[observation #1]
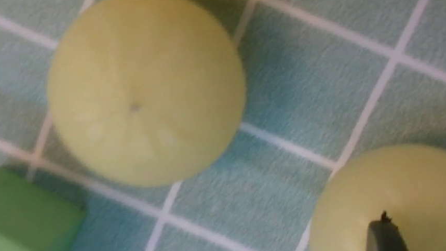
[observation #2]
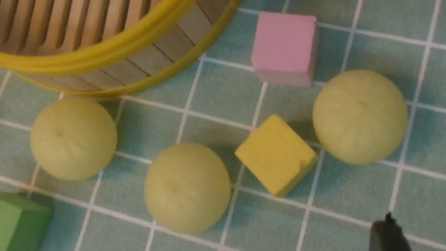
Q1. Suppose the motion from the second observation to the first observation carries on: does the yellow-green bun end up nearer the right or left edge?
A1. Left.

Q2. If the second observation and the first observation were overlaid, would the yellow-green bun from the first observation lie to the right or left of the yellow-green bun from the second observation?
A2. Left.

